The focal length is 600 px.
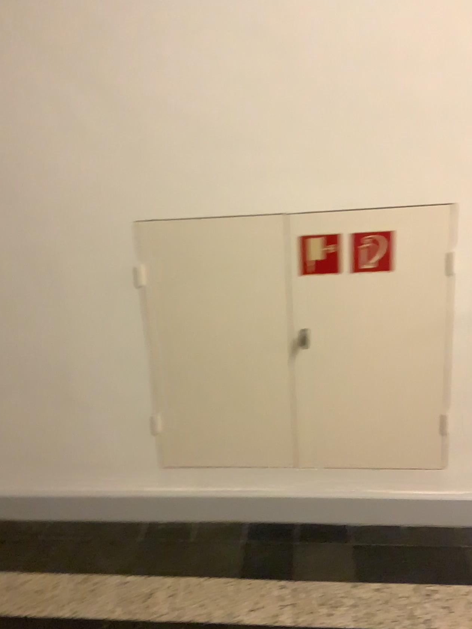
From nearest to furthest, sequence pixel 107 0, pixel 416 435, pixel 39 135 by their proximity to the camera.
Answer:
1. pixel 107 0
2. pixel 39 135
3. pixel 416 435

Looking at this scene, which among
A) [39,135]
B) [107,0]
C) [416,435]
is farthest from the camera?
[416,435]

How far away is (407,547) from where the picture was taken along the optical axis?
220 centimetres

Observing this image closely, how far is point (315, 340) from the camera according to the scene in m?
2.17

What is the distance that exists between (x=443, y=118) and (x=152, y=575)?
1845 millimetres

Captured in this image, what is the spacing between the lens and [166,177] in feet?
6.74

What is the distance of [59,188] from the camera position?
2087mm

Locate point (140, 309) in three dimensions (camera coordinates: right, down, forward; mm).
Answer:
(-347, -19, 2189)

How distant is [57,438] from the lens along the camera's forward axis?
93.1 inches

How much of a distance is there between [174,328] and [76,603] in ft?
3.26

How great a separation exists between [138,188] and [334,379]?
981 mm

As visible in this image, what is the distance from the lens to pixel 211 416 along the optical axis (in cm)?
229

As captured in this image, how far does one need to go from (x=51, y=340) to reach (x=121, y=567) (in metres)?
0.87

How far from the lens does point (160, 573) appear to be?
2.14 m

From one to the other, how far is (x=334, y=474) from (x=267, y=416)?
357 mm

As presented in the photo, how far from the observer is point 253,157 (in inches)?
79.3

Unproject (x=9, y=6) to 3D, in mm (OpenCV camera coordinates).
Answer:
(-732, -994, 1931)

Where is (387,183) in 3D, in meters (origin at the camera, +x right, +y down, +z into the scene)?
(0.51, -0.44, 2.00)

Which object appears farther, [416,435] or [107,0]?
[416,435]

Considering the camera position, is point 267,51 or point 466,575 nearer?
point 267,51

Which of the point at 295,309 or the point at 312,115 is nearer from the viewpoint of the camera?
the point at 312,115

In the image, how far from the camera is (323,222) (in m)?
2.06

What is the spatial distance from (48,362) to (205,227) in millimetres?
796
